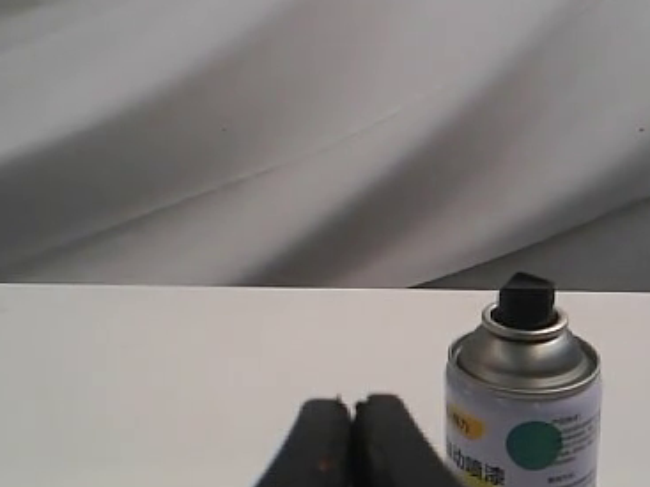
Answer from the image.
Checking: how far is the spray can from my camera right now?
approx. 0.29 metres
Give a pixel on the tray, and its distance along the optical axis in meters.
not in this picture
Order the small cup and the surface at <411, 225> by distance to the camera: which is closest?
not in view
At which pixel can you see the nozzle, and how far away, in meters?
<525, 300>, 0.31 metres
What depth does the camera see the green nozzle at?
can't see any green nozzle
